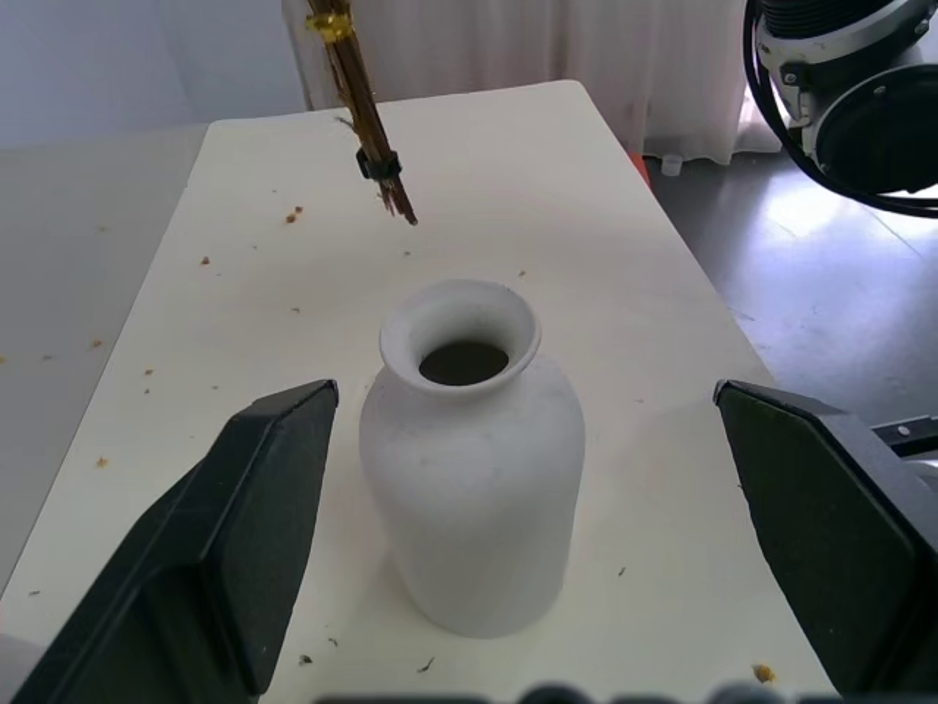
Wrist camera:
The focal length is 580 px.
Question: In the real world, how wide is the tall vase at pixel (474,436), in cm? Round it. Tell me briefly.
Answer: Measured across, the tall vase at pixel (474,436) comes to 7 centimeters.

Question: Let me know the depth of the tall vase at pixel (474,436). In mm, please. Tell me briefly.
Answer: Measured from the camera, the tall vase at pixel (474,436) is 160 millimeters away.

